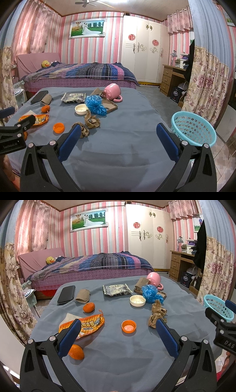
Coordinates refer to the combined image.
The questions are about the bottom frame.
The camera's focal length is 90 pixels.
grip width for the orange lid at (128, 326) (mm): 42
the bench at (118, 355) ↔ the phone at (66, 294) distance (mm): 358
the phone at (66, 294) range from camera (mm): 391
